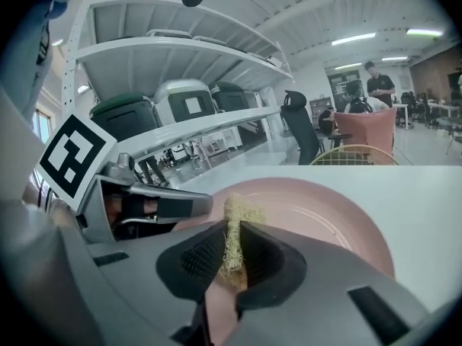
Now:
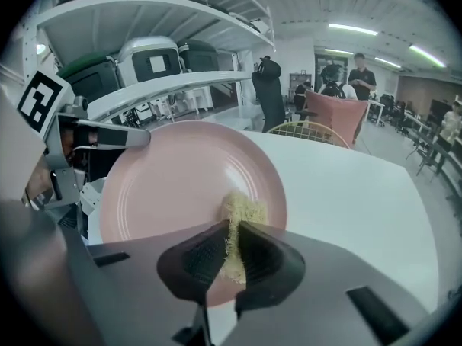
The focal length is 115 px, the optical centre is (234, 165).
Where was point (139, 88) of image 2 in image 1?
[176, 128]
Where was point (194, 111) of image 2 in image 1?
[225, 150]
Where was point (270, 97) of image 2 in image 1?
[301, 127]
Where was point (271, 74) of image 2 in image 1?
[298, 104]
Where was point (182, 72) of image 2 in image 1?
[216, 112]
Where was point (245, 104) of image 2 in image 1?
[275, 138]
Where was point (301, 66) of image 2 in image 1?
[318, 91]
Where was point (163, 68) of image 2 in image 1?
[199, 110]
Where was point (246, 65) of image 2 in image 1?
[269, 101]
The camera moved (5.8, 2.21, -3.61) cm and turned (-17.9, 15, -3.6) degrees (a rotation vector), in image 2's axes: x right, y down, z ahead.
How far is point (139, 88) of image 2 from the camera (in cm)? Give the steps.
Same point in image 1: (176, 128)
Lens distortion: too large to triangulate
Depth ≈ 29.6 cm
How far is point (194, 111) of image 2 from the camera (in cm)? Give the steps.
Same point in image 1: (225, 150)
Lens distortion: small
Corrected for the turn = (225, 150) rotated by (17.9, -15, 3.6) degrees = (193, 106)
Shift in y = 106 − 111 = -5 px, too small to triangulate
Depth ≈ 152.4 cm
